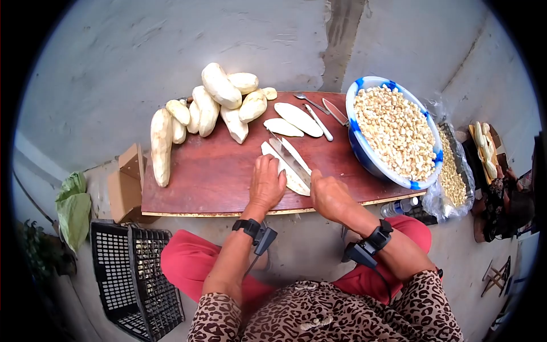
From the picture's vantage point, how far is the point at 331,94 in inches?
22.26

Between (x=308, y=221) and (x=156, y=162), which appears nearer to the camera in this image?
(x=156, y=162)

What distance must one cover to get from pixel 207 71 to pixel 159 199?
393mm

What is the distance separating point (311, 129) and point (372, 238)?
0.356m

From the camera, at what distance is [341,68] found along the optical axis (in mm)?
509

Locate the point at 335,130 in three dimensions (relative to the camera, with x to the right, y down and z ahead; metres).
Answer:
(0.171, -0.143, 0.512)

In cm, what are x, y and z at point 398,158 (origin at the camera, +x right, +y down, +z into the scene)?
(31.8, -4.8, 39.2)

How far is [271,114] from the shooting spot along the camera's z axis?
1.694 feet

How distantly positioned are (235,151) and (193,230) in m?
0.471

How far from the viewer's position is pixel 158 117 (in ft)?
1.244

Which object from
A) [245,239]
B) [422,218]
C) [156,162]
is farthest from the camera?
[422,218]

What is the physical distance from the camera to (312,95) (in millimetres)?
558

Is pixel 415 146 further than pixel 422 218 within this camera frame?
No

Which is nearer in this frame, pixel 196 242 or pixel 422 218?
pixel 196 242

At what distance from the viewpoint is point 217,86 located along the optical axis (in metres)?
0.382

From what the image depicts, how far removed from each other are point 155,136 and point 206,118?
6.12 inches

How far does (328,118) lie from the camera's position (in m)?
0.529

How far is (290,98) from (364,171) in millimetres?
336

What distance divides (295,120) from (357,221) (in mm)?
354

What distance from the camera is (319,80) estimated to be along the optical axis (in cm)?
55.8

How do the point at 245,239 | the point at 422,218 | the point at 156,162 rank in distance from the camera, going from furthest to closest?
the point at 422,218 > the point at 156,162 > the point at 245,239

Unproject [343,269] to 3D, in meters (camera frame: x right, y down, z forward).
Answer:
(0.273, 0.403, 0.641)

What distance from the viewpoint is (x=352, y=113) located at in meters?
0.388
